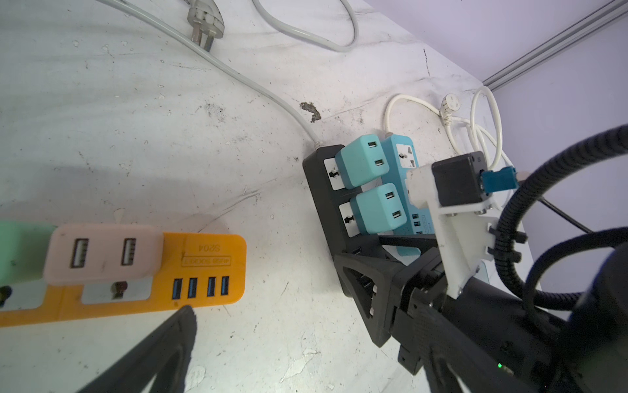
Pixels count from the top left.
In camera-relative terms, what left/right, up/down and forward/back movement carries the black power strip @ (x=314, y=167) to the position of the orange power strip @ (x=204, y=259)?
A. left 84 millimetres, up 73 millimetres and back 76 millimetres
B. right 84 millimetres, up 73 millimetres and back 76 millimetres
C. left 84 millimetres, down 73 millimetres and back 76 millimetres
D. right 84 millimetres, down 73 millimetres and back 76 millimetres
Answer:
C
Relative to the gripper, is the black socket strip @ (x=322, y=190) positioned on the left or the right in this image?
A. left
B. right
Answer:
B
Which way does the orange power strip @ (x=204, y=259) need to move relative to the camera to reach the black socket strip @ (x=322, y=190), farther or closer?
A. farther
B. closer
Answer:
A
